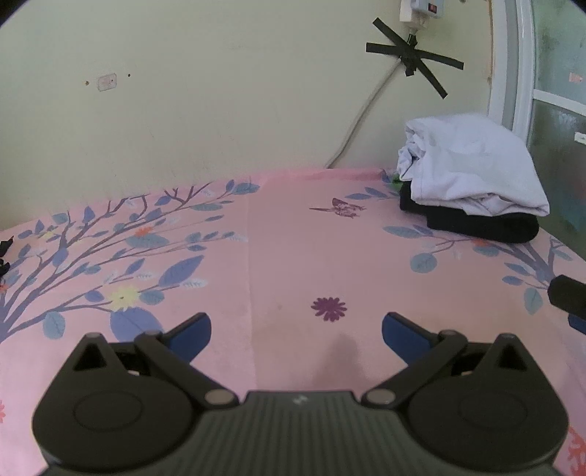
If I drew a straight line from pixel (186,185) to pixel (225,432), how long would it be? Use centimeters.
43.2 cm
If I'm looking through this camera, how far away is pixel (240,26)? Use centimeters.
29.4 cm
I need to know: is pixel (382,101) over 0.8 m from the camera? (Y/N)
N
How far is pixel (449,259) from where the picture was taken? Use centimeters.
25.8 cm
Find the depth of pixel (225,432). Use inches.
1.8 in
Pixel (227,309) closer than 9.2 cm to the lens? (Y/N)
N
